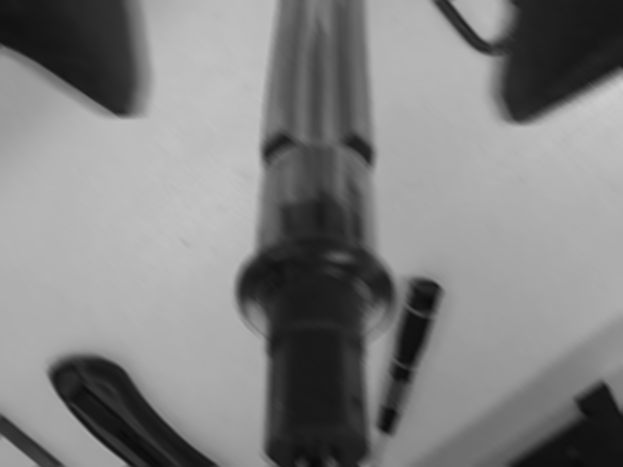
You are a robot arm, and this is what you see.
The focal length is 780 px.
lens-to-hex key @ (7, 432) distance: 48 cm.
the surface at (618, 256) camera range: 41 cm.
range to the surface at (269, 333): 11 cm.
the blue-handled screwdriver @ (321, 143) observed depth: 12 cm.
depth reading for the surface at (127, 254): 44 cm.
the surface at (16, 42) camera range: 10 cm.
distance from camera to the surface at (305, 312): 11 cm.
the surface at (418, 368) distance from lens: 45 cm.
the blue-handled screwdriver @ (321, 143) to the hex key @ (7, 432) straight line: 43 cm.
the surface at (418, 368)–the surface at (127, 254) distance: 18 cm.
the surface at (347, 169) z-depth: 12 cm.
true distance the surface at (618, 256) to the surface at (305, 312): 35 cm.
